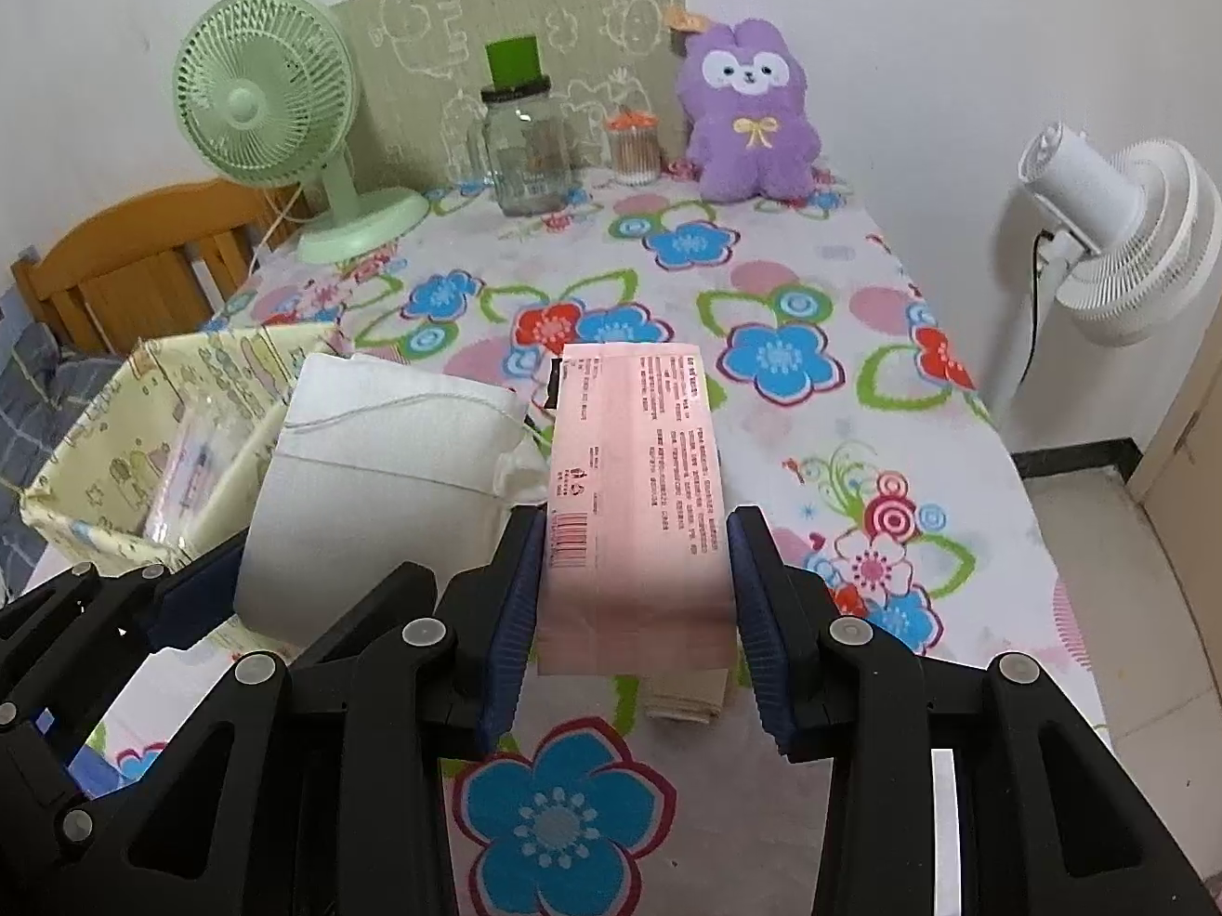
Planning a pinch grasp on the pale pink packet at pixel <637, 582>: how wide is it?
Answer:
0.037 m
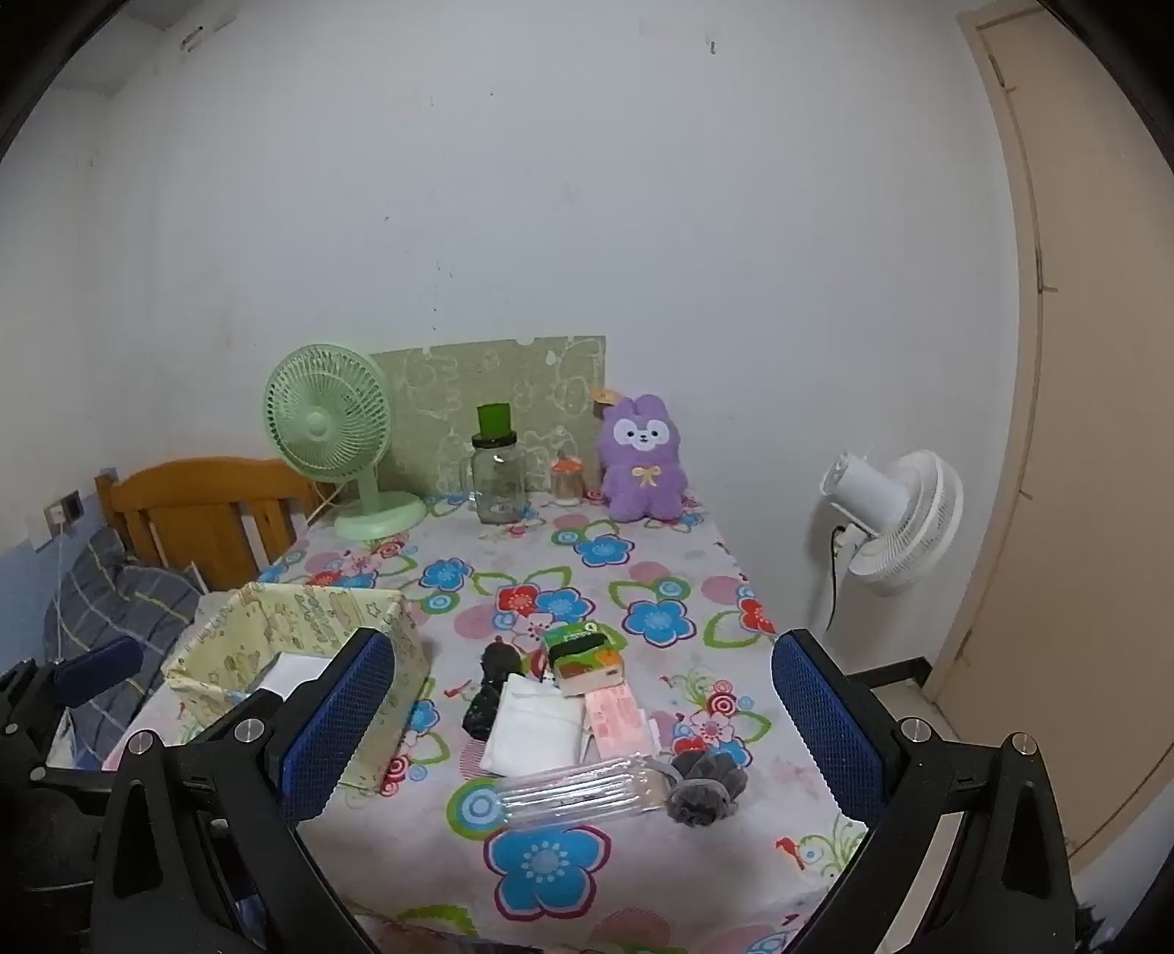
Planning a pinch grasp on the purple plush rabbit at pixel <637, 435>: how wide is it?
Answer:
0.124 m
